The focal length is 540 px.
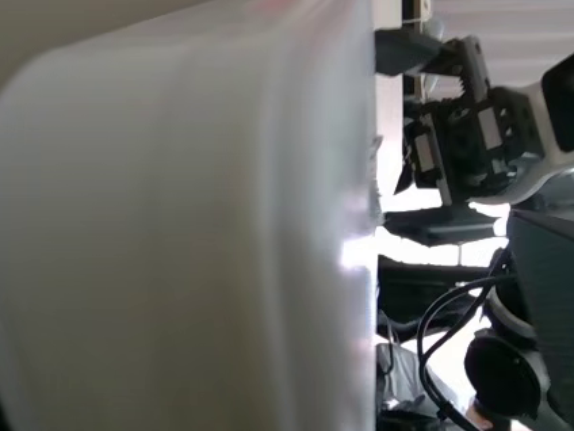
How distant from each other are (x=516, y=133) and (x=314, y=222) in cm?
20.3

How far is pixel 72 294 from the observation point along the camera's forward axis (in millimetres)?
61

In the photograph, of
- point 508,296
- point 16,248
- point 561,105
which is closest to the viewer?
point 16,248

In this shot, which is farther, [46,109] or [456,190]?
[456,190]

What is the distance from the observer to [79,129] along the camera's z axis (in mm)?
60

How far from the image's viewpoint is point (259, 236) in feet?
0.199

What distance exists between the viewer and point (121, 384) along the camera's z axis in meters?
0.064

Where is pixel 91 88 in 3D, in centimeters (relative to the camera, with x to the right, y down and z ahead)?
(-2.3, -1.5, 6.3)

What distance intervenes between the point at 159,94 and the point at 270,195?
17mm

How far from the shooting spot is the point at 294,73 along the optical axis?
0.221 feet

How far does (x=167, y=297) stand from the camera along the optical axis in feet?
0.200

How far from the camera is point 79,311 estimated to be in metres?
0.061

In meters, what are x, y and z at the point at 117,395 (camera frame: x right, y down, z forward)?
(-0.020, 0.021, 0.065)

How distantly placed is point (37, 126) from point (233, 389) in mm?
38

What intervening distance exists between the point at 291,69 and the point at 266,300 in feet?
0.095

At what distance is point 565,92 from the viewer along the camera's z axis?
8.95 inches

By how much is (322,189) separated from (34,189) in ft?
0.121

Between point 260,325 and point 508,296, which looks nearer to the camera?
point 260,325

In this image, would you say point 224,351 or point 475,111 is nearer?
point 224,351

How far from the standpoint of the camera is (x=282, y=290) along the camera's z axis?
6.3 centimetres

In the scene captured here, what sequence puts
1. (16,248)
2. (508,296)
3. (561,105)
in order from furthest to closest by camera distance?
(508,296) → (561,105) → (16,248)

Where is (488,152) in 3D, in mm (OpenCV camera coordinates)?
(96, -30, 251)
